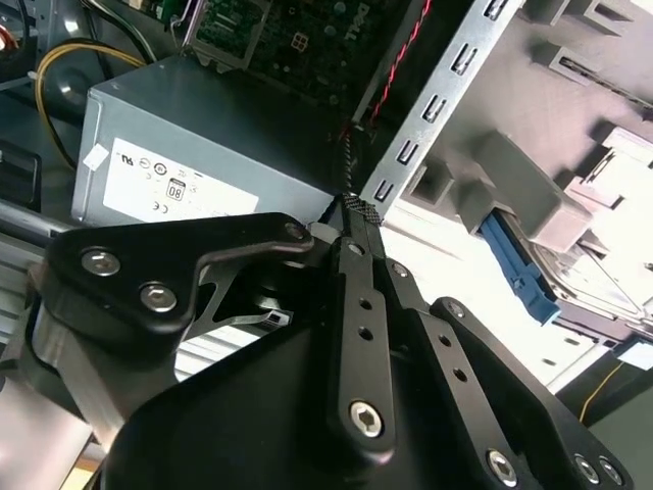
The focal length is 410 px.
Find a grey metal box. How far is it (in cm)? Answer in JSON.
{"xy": [225, 132], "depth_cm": 21.7}
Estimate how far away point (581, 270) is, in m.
0.303
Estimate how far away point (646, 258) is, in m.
0.415
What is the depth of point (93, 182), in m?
0.216
